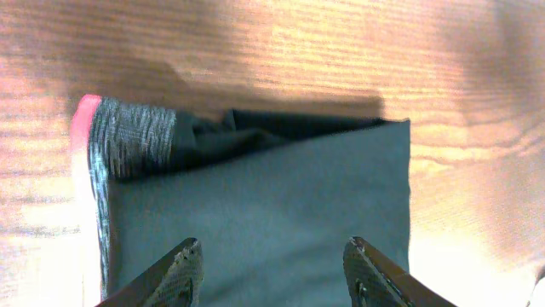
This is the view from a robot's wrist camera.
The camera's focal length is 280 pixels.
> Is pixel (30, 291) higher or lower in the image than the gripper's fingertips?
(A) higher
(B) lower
B
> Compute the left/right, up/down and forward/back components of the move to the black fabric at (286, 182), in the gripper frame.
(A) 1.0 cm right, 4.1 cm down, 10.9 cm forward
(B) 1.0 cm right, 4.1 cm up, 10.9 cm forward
A
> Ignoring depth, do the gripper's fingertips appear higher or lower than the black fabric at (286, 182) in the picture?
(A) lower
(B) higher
A
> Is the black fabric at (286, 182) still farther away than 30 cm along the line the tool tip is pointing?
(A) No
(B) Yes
A
